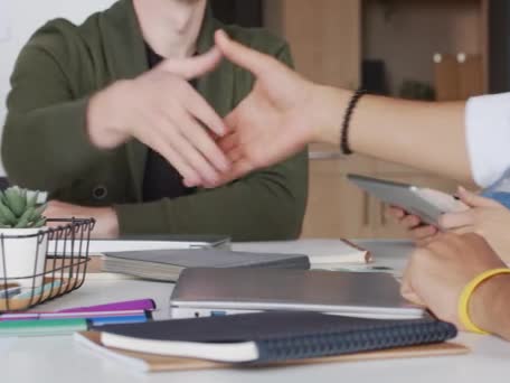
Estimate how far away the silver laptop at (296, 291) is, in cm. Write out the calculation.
Edges: (169, 298), (422, 309)
Real span across the view ≈ 24.5 cm
Span in pixels = √((422 − 169)² + (309 − 298)²) = 253 px
Focal length ≈ 1470 px
Depth = focal length × real span ÷ span in pixels = 1470 × 24.5 ÷ 253 = 142.4 cm
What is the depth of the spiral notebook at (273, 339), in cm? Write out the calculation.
Edges: (102, 348), (452, 324)
Real span across the view ≈ 29.4 cm
Span in pixels = √((452 − 102)² + (348 − 324)²) = 351 px
Depth = focal length × real span ÷ span in pixels = 1470 × 29.4 ÷ 351 = 123.1 cm
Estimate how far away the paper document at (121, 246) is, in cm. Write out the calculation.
Edges: (47, 246), (210, 246)
Real span across the view ≈ 21.9 cm
Span in pixels = 210 − 47 = 163 px
Depth = focal length × real span ÷ span in pixels = 1470 × 21.9 ÷ 163 = 197.5 cm
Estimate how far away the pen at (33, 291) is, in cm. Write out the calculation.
Edges: (9, 296), (60, 285)
Real span across the view ≈ 5.3 cm
Span in pixels = √((60 − 9)² + (296 − 285)²) = 52 px
Depth = focal length × real span ÷ span in pixels = 1470 × 5.3 ÷ 52 = 149.8 cm
